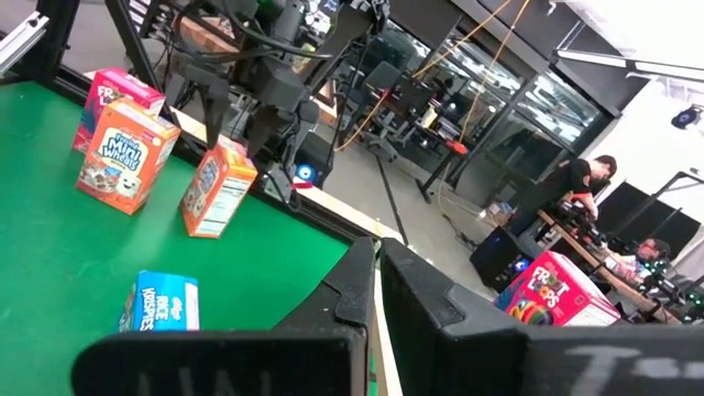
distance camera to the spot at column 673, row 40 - 319 centimetres
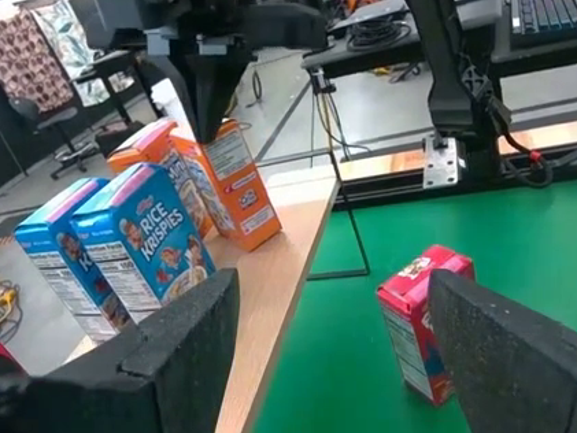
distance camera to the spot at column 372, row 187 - 74 centimetres
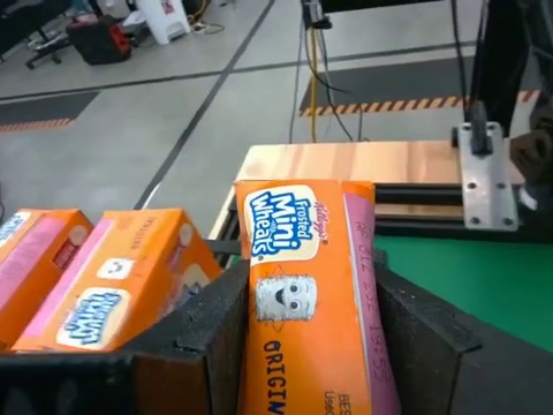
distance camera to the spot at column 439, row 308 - 7 centimetres
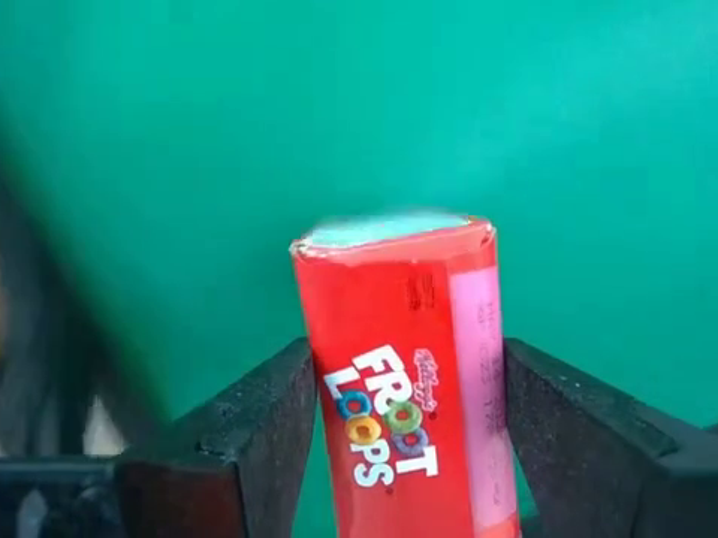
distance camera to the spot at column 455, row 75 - 24 centimetres
